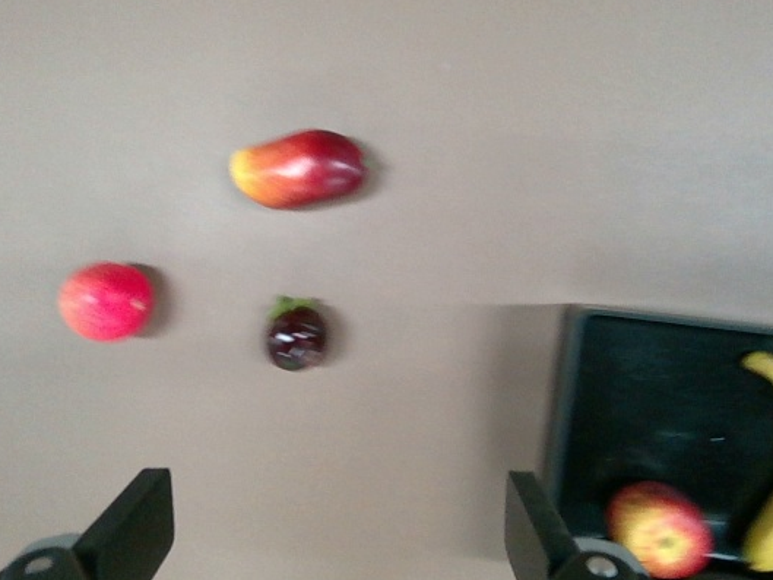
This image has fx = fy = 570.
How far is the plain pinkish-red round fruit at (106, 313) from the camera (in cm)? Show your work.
Real size ≈ 7.4 cm
Edges: (106, 262), (106, 341)
Size in pixels = 341 - 262 = 79 px
Depth = focal length × real size / size in pixels = 570 × 7.4 / 79 = 53.4 cm
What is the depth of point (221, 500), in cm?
59.0
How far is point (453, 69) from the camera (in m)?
0.505
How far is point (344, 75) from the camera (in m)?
0.520
